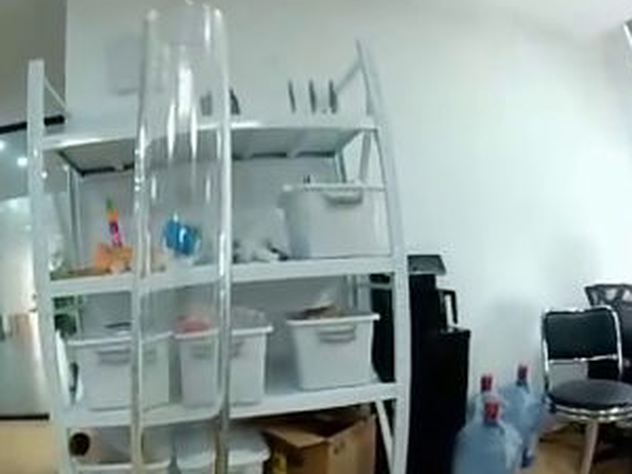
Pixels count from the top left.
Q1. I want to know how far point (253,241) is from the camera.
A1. Measured from the camera, point (253,241) is 144.7 cm away.

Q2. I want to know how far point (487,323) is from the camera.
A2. Measured from the camera, point (487,323) is 204.3 cm away.

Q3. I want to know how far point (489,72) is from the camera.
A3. Measured from the camera, point (489,72) is 217.9 cm away.

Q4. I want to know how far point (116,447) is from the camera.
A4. Measured from the camera, point (116,447) is 127.0 cm away.

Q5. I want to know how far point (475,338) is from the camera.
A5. Measured from the camera, point (475,338) is 201.8 cm away.

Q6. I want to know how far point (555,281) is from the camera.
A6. Measured from the camera, point (555,281) is 217.3 cm away.

